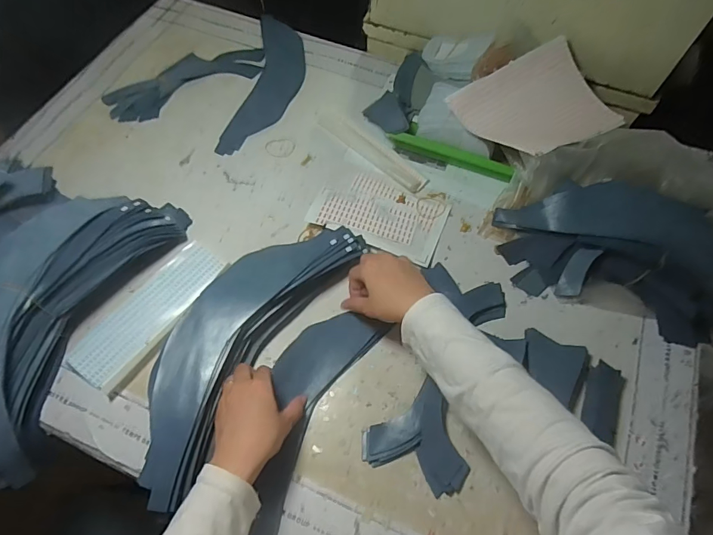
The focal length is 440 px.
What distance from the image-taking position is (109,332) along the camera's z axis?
1.740 feet

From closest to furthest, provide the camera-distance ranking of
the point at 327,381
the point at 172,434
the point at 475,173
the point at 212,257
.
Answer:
1. the point at 172,434
2. the point at 327,381
3. the point at 212,257
4. the point at 475,173

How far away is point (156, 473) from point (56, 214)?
30.7cm

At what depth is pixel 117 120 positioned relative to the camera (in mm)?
687

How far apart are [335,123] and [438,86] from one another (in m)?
0.165

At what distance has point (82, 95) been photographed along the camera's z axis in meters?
0.714

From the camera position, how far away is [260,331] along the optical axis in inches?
20.04

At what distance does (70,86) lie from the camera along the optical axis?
0.722 meters

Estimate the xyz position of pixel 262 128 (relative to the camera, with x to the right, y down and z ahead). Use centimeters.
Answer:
(-14.9, -22.0, 68.9)

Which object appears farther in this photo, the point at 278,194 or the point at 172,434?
the point at 278,194

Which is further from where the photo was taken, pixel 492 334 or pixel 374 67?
pixel 374 67

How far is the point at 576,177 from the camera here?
1.774 ft

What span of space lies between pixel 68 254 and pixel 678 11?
31.03 inches

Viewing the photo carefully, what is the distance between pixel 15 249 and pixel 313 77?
19.87 inches

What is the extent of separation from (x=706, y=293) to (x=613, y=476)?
13.74 inches

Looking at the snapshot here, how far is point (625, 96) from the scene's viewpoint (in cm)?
66.5

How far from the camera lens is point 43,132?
67.0cm

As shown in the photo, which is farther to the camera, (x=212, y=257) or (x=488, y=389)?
(x=212, y=257)

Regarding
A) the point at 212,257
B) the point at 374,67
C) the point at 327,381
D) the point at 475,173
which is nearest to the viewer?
the point at 327,381

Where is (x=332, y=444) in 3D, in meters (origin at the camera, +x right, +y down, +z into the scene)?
(-0.027, 0.196, 0.482)

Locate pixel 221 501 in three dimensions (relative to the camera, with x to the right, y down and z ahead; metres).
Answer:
(-0.111, 0.193, 0.359)

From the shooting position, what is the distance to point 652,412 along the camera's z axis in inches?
19.43

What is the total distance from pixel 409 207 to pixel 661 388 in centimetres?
37.6
